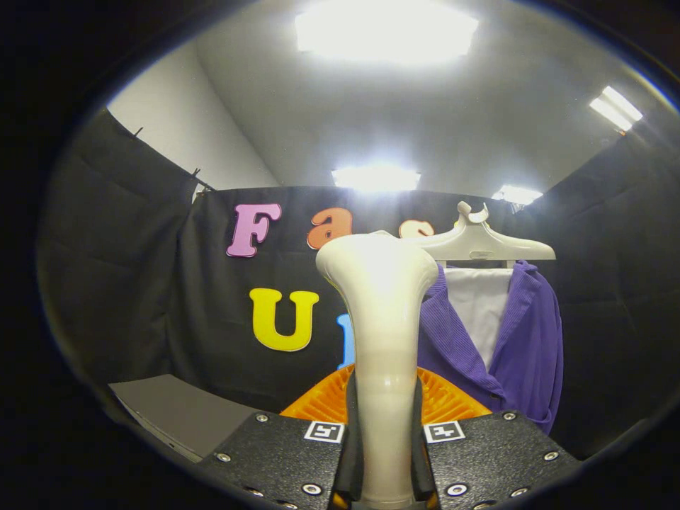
[request] How far from the cream-white garment steamer at pixel x=382, y=332 is the purple jacket at pixel x=527, y=340, in m? Round it.
[reply] 0.3
[request] Answer this for the image: the purple jacket at pixel x=527, y=340 closer to the camera than the cream-white garment steamer at pixel x=382, y=332?
[reply] no
[request] Depth reading at the spot at pixel x=319, y=166, in m? Round it.
[reply] 2.9
[request] How far away does the spot at pixel x=346, y=106 sit from the point where this was shot, in m? Round it.
[reply] 1.7
[request] the depth at the spot at pixel x=552, y=137, in m? Round it.
[reply] 1.3
